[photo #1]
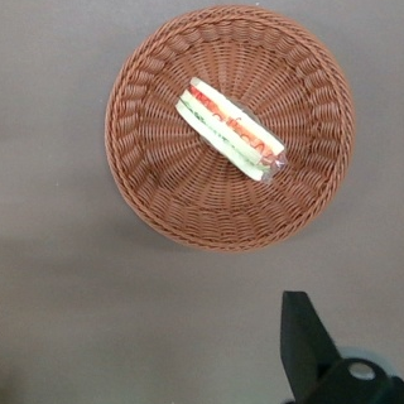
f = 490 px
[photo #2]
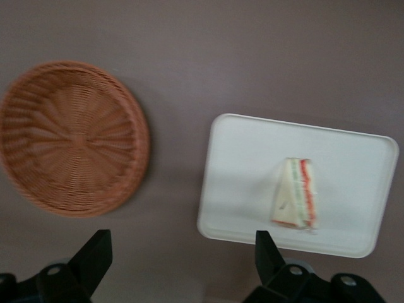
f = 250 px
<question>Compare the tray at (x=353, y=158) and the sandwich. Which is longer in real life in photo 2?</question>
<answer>tray</answer>
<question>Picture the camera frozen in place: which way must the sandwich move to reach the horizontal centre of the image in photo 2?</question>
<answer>left</answer>
